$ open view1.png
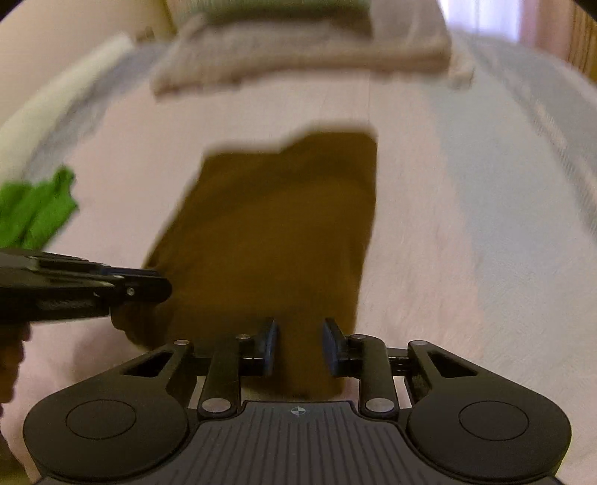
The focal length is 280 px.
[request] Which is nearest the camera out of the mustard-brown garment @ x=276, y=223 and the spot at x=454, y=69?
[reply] The mustard-brown garment @ x=276, y=223
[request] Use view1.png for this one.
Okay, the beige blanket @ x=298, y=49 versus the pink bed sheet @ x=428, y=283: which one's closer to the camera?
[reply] The pink bed sheet
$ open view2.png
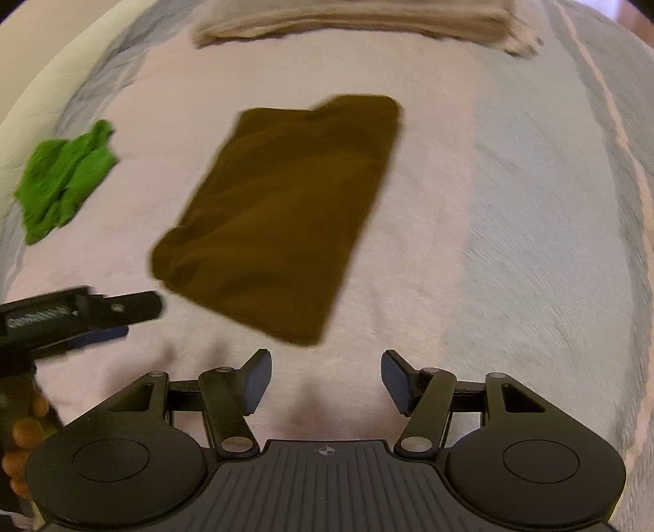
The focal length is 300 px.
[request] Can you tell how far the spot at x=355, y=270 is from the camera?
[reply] Roughly 11.1 in
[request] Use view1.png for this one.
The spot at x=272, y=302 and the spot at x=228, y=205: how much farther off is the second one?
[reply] Roughly 2.4 in
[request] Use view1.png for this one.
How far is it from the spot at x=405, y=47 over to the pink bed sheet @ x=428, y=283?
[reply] Roughly 17.0 in
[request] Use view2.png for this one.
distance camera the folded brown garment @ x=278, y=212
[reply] Roughly 12.1 in
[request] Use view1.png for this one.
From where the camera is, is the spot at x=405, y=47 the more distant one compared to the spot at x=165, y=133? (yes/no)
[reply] No
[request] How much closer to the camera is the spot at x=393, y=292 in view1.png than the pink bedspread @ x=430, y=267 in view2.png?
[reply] 1.9 in
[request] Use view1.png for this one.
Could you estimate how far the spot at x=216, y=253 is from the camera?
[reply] Roughly 9.9 in
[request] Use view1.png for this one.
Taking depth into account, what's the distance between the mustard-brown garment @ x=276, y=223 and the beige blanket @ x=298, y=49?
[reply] Roughly 16.2 in
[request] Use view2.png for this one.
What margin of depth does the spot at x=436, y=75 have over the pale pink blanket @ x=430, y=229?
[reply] Roughly 2.7 in
